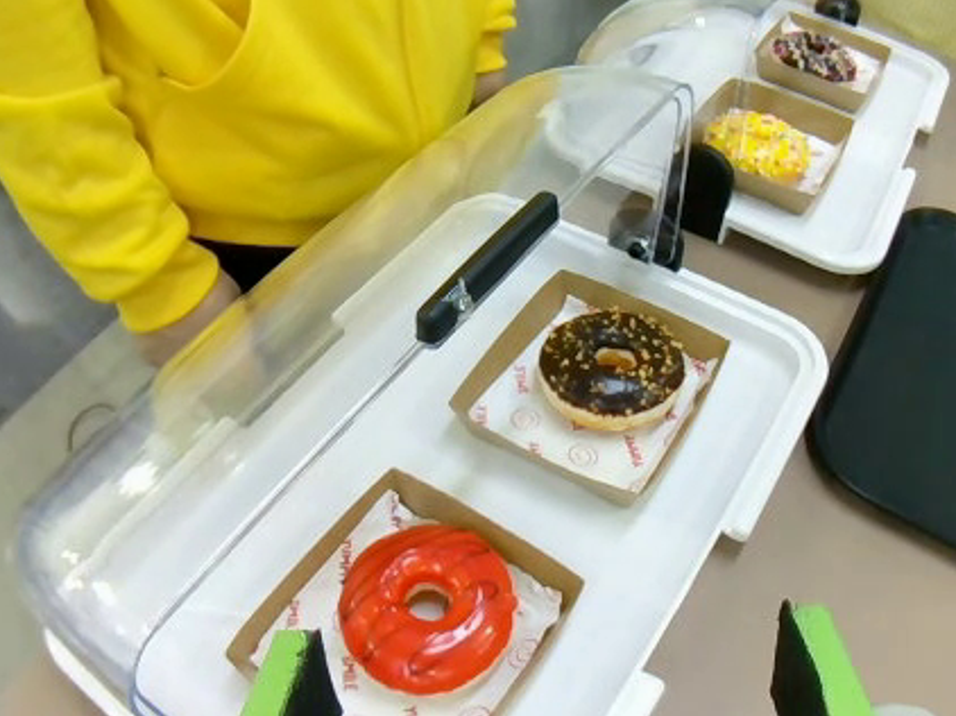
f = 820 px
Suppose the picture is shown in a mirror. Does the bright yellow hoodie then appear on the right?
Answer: yes
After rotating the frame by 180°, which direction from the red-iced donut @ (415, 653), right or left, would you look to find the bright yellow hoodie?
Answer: right
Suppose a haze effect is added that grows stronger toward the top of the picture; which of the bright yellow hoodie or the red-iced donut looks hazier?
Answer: the bright yellow hoodie
